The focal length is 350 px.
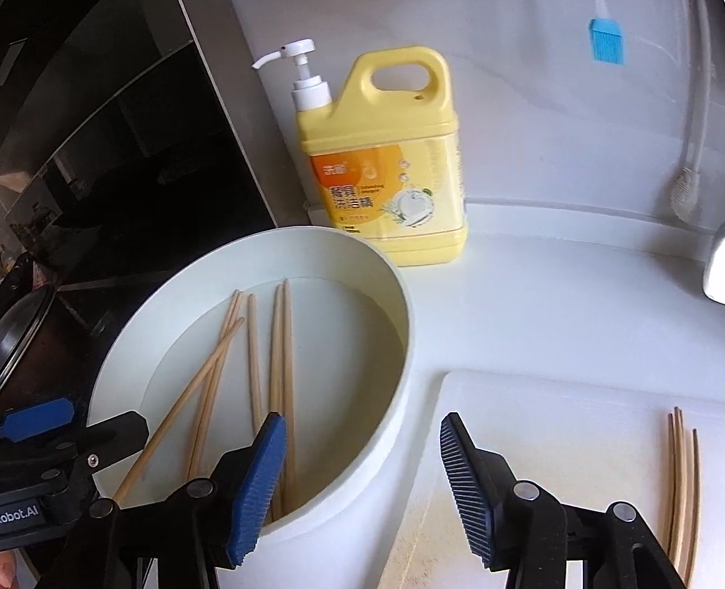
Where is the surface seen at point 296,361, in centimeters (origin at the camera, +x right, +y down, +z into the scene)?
(-5.4, 5.4, 27.9)

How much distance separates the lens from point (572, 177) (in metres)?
0.31

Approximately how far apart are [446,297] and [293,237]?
156 millimetres

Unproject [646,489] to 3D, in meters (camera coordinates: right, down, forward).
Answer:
(0.188, 0.118, 0.144)

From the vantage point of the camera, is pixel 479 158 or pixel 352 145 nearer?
pixel 352 145

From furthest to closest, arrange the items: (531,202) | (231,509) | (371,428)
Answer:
(531,202) → (371,428) → (231,509)

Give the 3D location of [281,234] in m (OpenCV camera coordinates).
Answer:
(-0.078, -0.059, 0.331)

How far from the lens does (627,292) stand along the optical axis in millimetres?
276

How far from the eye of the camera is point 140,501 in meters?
0.19

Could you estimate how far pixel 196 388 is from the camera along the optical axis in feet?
0.93

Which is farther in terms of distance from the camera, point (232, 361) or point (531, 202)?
point (531, 202)

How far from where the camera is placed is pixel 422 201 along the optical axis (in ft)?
1.00

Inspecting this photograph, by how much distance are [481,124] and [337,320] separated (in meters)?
0.24

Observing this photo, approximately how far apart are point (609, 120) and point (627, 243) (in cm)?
14.5

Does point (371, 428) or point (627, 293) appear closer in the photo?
point (371, 428)

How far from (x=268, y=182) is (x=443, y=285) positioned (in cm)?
21.7

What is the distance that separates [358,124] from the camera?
0.26 m

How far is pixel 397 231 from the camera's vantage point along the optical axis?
0.33 metres

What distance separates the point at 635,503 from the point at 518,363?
14.5cm

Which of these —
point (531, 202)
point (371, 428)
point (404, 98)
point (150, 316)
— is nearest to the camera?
point (371, 428)

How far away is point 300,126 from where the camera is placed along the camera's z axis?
27.8cm

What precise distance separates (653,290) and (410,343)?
0.29 metres

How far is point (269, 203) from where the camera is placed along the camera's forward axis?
368mm
